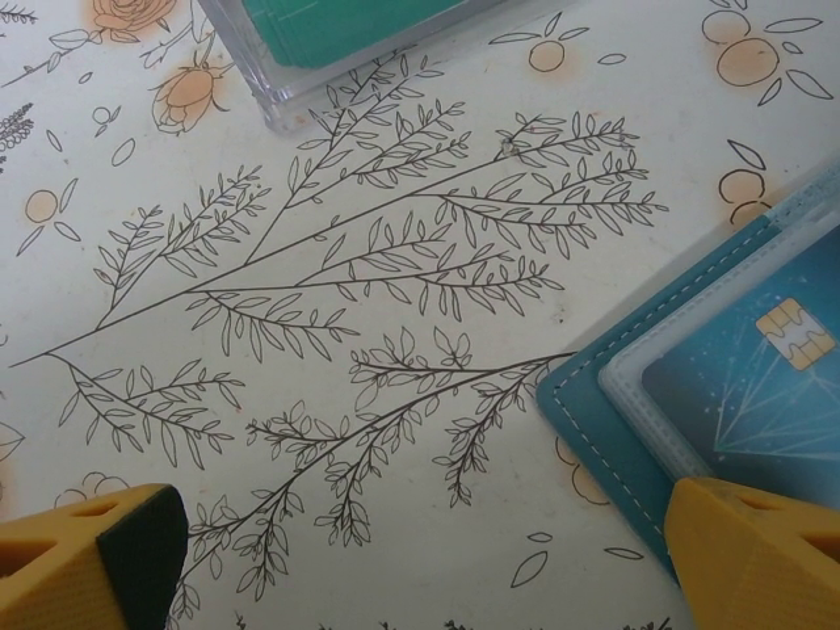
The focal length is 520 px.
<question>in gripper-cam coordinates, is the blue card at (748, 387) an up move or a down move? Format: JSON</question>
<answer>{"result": "up"}</answer>
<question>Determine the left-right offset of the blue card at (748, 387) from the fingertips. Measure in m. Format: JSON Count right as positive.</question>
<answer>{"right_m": 0.058}</answer>
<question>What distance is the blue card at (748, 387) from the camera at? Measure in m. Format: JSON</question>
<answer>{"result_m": 0.091}</answer>
